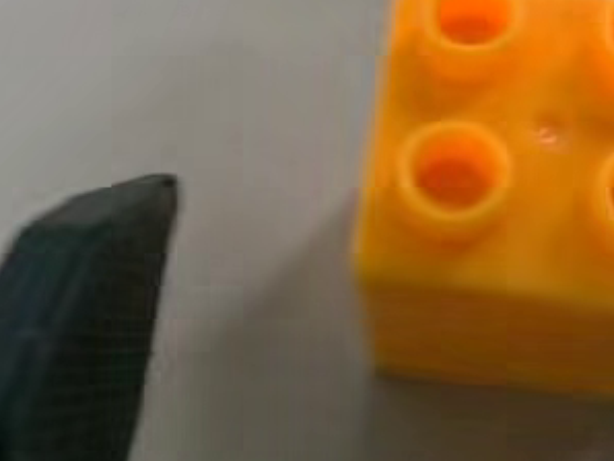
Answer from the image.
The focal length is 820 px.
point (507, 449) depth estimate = 3.7 inches
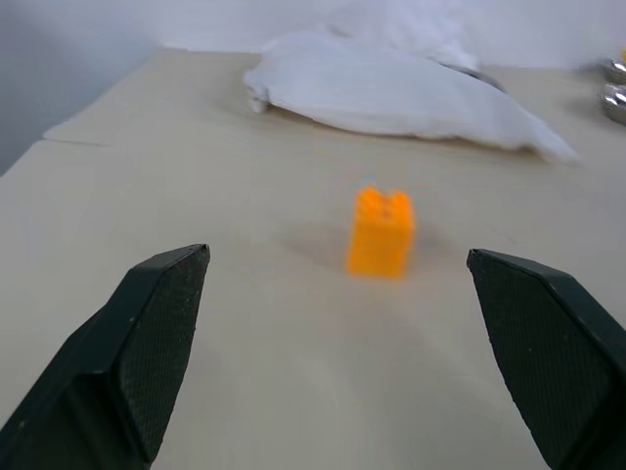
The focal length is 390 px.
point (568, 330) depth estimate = 2.6 inches
